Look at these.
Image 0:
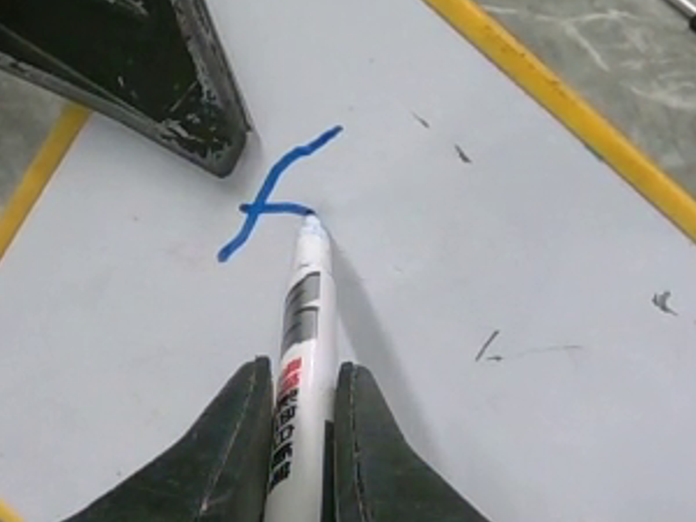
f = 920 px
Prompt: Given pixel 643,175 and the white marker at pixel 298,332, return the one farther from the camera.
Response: pixel 643,175

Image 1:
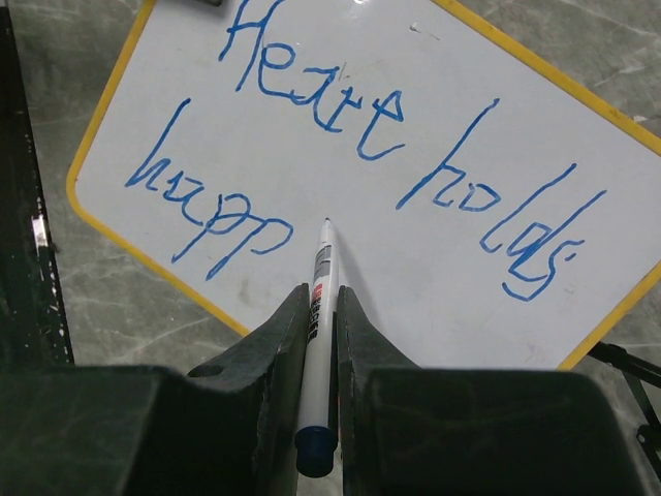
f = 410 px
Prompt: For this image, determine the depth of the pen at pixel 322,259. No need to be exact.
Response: ~17 centimetres

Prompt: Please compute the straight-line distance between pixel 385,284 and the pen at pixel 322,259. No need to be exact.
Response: ~6 centimetres

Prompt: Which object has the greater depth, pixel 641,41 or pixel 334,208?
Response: pixel 641,41

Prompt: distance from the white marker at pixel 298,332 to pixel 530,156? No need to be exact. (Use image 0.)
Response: ~7 centimetres

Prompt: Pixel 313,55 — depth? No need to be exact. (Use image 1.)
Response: ~20 centimetres

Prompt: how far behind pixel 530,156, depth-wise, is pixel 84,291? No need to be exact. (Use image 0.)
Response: ~4 centimetres

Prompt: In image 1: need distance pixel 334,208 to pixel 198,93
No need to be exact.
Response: ~9 centimetres

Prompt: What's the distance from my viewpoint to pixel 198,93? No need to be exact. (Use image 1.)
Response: ~22 centimetres

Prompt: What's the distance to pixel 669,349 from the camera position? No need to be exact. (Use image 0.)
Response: ~20 centimetres

